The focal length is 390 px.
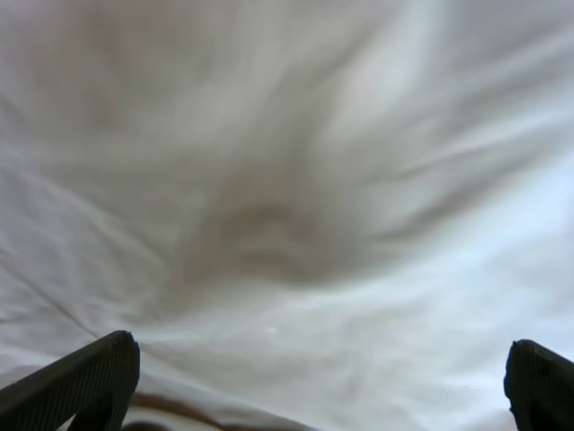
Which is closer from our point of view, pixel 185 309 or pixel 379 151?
pixel 379 151

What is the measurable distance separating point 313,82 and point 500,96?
8.5 cm

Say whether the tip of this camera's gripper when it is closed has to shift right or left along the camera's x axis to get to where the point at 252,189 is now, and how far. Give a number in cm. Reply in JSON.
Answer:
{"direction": "left", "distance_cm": 2.3}

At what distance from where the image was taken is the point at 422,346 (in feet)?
0.68

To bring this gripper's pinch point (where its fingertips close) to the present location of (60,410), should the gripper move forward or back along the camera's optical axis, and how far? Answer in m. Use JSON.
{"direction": "back", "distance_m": 0.022}

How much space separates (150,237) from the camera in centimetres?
18.5

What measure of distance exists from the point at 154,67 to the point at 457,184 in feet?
0.47

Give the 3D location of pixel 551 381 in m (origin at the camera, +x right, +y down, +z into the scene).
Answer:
(0.053, 0.033, 0.073)

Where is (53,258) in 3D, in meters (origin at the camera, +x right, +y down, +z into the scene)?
(-0.107, 0.020, 0.188)

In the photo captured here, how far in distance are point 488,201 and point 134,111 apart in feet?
0.55

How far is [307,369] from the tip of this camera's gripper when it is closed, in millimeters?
126

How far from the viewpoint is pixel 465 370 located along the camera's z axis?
213 mm

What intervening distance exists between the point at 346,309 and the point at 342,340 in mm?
19

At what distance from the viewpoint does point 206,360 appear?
0.21 metres

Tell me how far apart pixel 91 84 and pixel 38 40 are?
0.02 m

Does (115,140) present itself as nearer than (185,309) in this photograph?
Yes

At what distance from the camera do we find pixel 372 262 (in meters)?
0.19

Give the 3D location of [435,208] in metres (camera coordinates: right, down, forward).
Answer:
(0.072, -0.003, 0.183)

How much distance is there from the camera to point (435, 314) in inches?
7.91

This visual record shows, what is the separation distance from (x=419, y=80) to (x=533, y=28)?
0.179 ft

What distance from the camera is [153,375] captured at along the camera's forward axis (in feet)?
0.69

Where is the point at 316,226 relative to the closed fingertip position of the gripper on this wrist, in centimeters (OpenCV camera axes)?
(0.6, -2.9, 9.0)

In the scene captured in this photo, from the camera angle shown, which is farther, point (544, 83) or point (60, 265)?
point (60, 265)

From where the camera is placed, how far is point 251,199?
0.18 metres

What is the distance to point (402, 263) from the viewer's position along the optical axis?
7.54 inches
